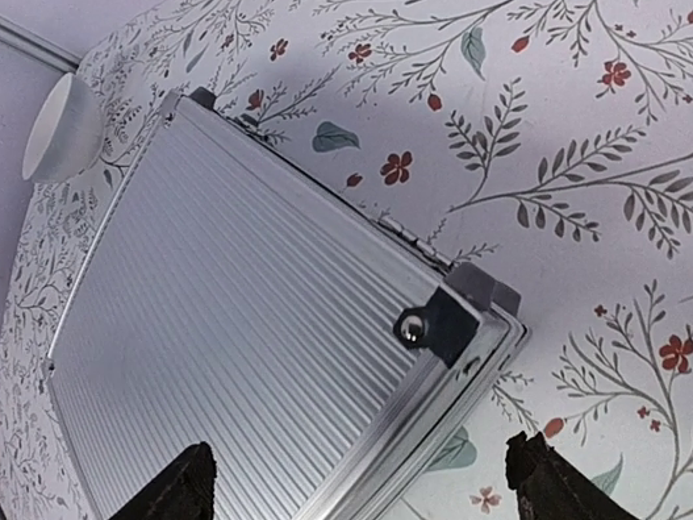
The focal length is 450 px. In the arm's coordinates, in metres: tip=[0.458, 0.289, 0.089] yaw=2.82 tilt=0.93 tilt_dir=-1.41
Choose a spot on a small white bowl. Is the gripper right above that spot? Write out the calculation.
Small white bowl: at (65, 138)
Going straight down, the gripper lands at: (411, 454)
Offset right in the image: about -0.334 m
Offset up in the image: about 0.230 m
Image right, in the arm's axes = (cos(yaw), sin(yaw)) = (cos(2.82), sin(2.82)) = (-0.949, 0.316)
Image up, in the arm's axes = (-sin(yaw), cos(yaw)) = (-0.316, -0.949)
Move = offset right * image right + offset up * image up = -0.334 * (-0.949, 0.316) + 0.230 * (-0.316, -0.949) = (0.244, -0.324) m
New position = tip + move = (0.458, 0.289) + (0.244, -0.324) = (0.702, -0.035) m
Length of the move = sqrt(0.244^2 + (-0.324)^2) = 0.406 m
Lined up (within 0.02 m)? 0.406 >= 0.02, so no
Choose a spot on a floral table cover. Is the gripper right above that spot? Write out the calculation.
Floral table cover: at (550, 95)
Going straight down, the gripper lands at: (411, 454)
Offset right in the image: about 0.050 m
Offset up in the image: about 0.132 m
Image right, in the arm's axes = (cos(yaw), sin(yaw)) = (cos(2.82), sin(2.82)) = (-0.949, 0.316)
Image up, in the arm's axes = (-sin(yaw), cos(yaw)) = (-0.316, -0.949)
Move = offset right * image right + offset up * image up = 0.050 * (-0.949, 0.316) + 0.132 * (-0.316, -0.949) = (-0.089, -0.109) m
New position = tip + move = (0.458, 0.289) + (-0.089, -0.109) = (0.369, 0.180) m
Length of the move = sqrt((-0.089)^2 + (-0.109)^2) = 0.141 m
Lined up (within 0.02 m)? 0.141 >= 0.02, so no
